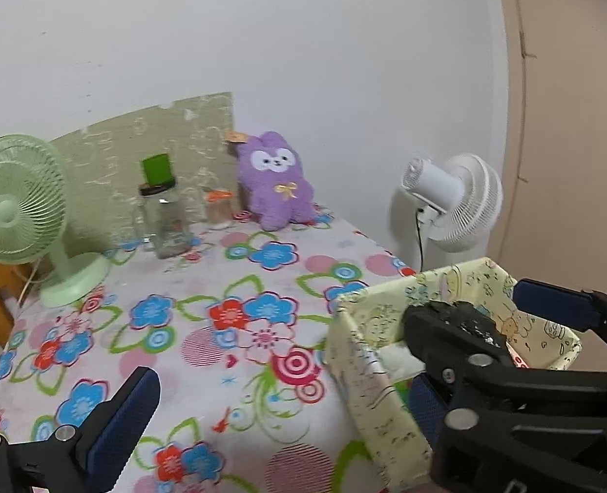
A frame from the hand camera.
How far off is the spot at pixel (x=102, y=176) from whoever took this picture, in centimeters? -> 52.9
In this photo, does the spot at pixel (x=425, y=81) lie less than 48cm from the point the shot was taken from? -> No.
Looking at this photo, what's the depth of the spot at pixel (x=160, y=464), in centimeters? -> 19.7
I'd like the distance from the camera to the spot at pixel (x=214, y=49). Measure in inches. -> 20.6
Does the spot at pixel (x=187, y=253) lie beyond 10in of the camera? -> Yes.
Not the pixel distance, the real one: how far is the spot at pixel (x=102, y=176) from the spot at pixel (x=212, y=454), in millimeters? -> 582
